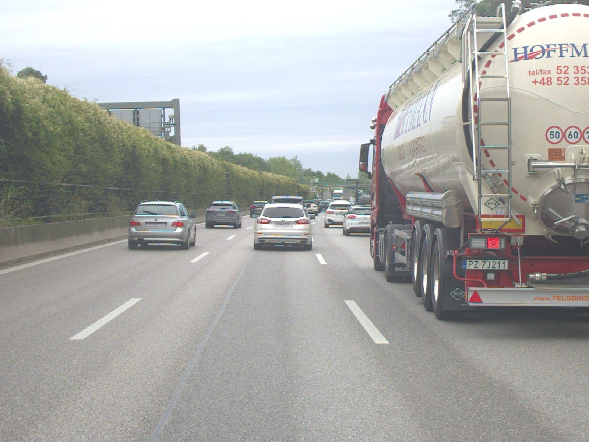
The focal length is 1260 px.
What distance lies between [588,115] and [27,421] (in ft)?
22.2

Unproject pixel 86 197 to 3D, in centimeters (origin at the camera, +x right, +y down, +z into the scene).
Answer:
(-669, -75, 4047)

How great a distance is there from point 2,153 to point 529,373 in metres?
22.5

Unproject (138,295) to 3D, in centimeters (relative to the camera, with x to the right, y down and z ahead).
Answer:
(-246, 117, 1983)

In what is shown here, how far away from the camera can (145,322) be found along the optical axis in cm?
1552

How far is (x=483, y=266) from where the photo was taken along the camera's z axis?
13.0 metres

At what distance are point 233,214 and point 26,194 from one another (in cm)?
3647

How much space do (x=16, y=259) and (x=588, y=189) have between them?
1792 centimetres

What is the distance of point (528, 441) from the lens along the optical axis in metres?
8.09

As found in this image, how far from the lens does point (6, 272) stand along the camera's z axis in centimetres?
2540

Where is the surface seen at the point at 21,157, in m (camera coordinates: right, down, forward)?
(-7.09, -1.64, 32.79)

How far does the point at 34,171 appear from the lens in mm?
34210

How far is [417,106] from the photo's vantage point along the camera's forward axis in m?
21.9

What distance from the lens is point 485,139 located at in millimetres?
13406

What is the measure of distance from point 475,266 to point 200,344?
119 inches

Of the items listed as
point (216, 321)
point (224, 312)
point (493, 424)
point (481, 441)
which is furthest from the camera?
point (224, 312)

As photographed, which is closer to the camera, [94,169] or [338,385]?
[338,385]

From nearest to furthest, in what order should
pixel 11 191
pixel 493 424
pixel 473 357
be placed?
pixel 493 424 < pixel 473 357 < pixel 11 191

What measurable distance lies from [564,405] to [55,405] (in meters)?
3.78

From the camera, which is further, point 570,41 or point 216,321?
point 216,321

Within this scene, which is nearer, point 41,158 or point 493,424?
point 493,424

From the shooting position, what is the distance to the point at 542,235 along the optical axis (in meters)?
13.4

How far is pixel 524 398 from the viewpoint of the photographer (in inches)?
387
